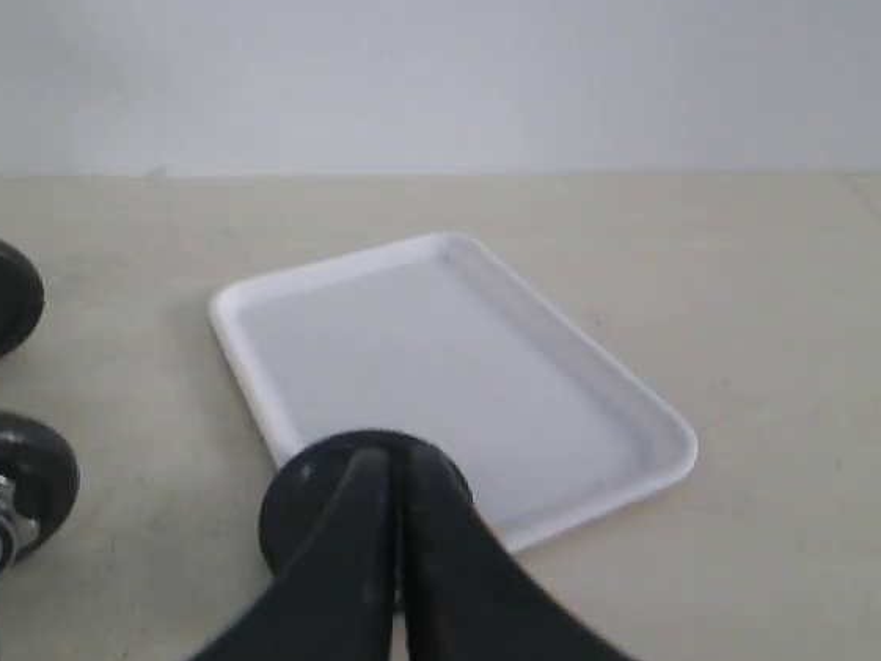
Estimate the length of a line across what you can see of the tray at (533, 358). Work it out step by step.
True span ≈ 30.7 cm
Edge pixels: (214, 295), (693, 467)
Span in pixels = √((693 − 214)² + (467 − 295)²) = 509 px
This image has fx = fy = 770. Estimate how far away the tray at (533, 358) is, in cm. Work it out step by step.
Distance from the camera = focal length × true span / span in pixels = 770 × 30.7 / 509 = 46.4 cm
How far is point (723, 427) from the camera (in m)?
0.418
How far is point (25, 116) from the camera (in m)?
0.665
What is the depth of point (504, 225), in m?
0.620
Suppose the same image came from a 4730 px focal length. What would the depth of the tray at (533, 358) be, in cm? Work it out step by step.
Distance from the camera = focal length × true span / span in pixels = 4730 × 30.7 / 509 = 285.3 cm
